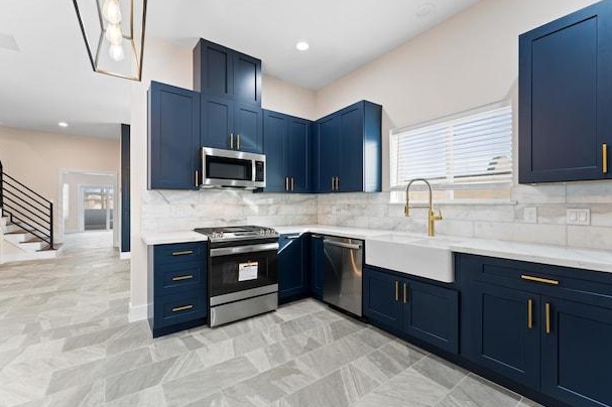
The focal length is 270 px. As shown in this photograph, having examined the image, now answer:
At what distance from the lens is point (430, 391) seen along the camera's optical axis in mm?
1773

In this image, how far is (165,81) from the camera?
121 inches

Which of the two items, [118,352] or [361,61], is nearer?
[118,352]

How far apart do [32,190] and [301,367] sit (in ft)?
27.7

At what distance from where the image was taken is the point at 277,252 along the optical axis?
3097mm

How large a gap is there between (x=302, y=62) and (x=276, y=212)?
2.03 metres

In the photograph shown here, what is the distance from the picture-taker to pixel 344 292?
2.92 meters

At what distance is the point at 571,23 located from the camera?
172cm

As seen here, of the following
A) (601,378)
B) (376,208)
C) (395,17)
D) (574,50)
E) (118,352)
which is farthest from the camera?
(376,208)

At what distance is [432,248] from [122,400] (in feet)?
7.61

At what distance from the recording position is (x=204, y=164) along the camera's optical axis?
293 centimetres

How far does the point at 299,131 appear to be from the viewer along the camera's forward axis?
381 centimetres

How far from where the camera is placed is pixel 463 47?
2574 millimetres

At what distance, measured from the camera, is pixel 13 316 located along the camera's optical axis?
296 centimetres

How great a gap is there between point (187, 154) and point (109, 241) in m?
7.53

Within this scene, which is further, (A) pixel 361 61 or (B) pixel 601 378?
(A) pixel 361 61

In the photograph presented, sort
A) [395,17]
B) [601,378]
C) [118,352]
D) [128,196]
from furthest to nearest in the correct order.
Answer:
[128,196] > [395,17] > [118,352] > [601,378]

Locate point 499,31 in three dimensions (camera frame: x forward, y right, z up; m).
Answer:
(2.33, 1.66, 1.47)

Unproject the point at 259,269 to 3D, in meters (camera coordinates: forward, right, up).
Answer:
(2.95, -0.50, -0.71)

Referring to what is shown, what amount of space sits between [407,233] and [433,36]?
207 cm

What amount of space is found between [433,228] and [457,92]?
133 cm

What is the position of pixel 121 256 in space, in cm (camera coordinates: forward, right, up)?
(604, -406, -116)

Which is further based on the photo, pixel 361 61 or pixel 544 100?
pixel 361 61
